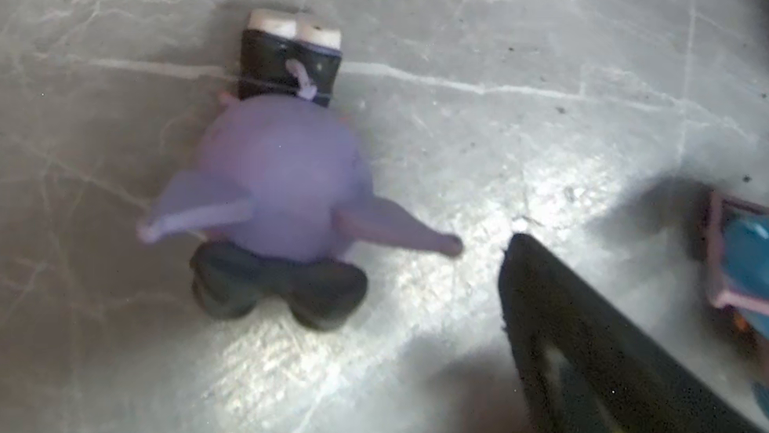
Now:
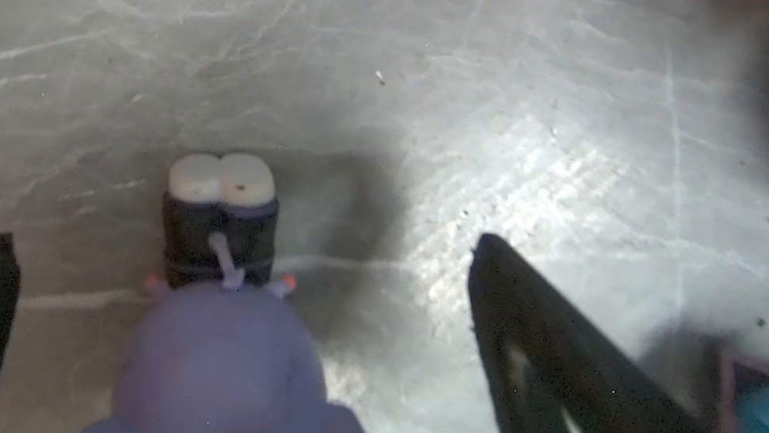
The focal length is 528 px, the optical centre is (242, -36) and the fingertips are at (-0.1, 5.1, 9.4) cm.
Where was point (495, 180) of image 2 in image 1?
[539, 27]
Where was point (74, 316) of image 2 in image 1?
[169, 82]
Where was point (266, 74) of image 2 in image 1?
out of view
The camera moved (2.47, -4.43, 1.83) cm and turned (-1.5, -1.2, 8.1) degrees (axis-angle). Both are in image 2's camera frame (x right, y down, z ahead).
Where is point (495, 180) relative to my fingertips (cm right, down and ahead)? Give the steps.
In image 1: (539, 27)
Lens distortion: small
Corrected for the turn = (539, 27) rotated by (1.5, 1.2, -8.1) degrees = (558, -30)
Disparity in y = -30 - 180 = -210 px
Pixels from centre = -30 - (-36) = 6 px
Depth = (focal length * move down - pixels from centre * move ahead) / disparity = (528 * (-4.43) - 6 * 1.83) / (-210) = (-2339.04 - 10.98) / (-210) = -2350.02 / (-210) = 11.2 cm
Right of the camera ~ 5.4 cm
Down from the camera ~ 4.3 cm
From the fingertips = (right, down, depth) - fingertips = (5.4, 4.3, 11.2) - (-0.1, 5.1, 9.4) = (5.5, -0.8, 1.8) cm
Is that point where the fingertips would close? no
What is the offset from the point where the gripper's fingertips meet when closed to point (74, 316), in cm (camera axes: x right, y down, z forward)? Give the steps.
In image 1: (169, 82)
Lens distortion: small
Corrected for the turn = (169, 82) rotated by (1.5, 1.2, -8.1) degrees = (197, 76)
Disparity in y = 76 - 316 = -240 px
Pixels from centre = 76 - (-36) = 112 px
Depth = (focal length * move down - pixels from centre * move ahead) / disparity = (528 * (-4.43) - 112 * 1.83) / (-240) = (-2339.04 - 204.96) / (-240) = -2544 / (-240) = 10.6 cm
Right of the camera ~ -3.4 cm
Down from the camera ~ 6.6 cm
From the fingertips = (right, down, depth) - fingertips = (-3.4, 6.6, 10.6) - (-0.1, 5.1, 9.4) = (-3.3, 1.5, 1.2) cm
Is that point where the fingertips would close? no
